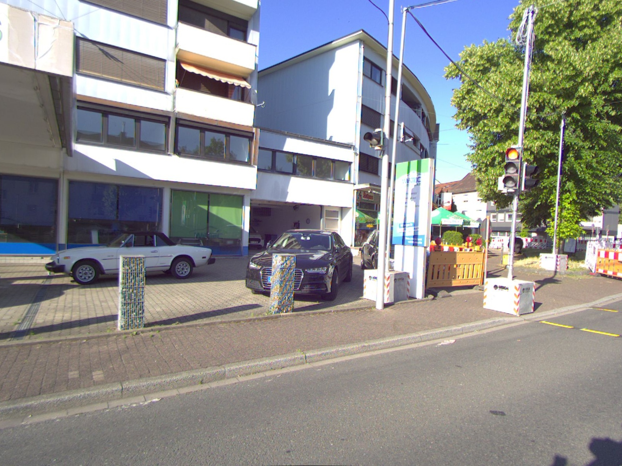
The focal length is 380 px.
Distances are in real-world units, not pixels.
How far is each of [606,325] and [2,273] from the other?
13827 mm

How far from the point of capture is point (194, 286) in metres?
8.93

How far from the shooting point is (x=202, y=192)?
17.2 m

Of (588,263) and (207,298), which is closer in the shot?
(207,298)

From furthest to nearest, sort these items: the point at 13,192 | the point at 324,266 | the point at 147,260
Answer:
1. the point at 13,192
2. the point at 147,260
3. the point at 324,266

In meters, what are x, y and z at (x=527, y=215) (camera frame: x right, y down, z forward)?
(17.06, -1.31, 30.12)

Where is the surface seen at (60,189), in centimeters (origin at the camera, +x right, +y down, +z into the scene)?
(-934, -156, 1431)

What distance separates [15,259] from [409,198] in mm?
13226

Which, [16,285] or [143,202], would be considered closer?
[16,285]

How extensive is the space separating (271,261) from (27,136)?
10.9 meters

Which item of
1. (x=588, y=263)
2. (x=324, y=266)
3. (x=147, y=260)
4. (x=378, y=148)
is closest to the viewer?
(x=378, y=148)

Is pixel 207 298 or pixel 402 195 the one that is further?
pixel 402 195

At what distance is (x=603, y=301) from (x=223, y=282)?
370 inches

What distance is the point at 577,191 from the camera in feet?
53.8

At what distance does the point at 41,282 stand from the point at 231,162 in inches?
366

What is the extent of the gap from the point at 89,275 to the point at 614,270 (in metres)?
17.5

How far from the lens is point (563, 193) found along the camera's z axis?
54.4 ft

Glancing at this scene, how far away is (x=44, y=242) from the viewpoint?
14137mm

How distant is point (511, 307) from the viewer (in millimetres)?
7646

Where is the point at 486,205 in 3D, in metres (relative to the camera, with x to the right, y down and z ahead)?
(31.21, -4.77, 67.84)

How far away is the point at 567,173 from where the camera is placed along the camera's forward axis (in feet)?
54.2

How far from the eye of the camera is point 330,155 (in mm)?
20761

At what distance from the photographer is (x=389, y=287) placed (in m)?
8.01
